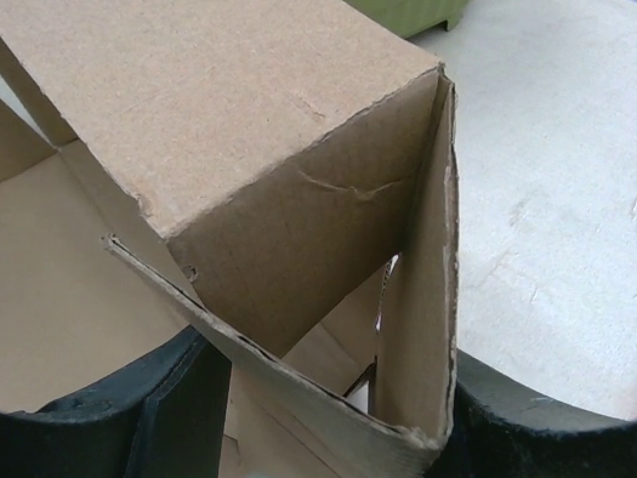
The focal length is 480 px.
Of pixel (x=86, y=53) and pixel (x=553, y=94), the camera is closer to pixel (x=86, y=53).
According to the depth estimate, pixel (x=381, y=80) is 84 millimetres from the camera.
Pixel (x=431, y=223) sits 94 millimetres from the camera.
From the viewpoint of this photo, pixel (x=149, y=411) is 73 millimetres away.
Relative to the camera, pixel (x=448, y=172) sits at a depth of 87 millimetres.
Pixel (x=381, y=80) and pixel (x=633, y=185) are 313 millimetres apart.
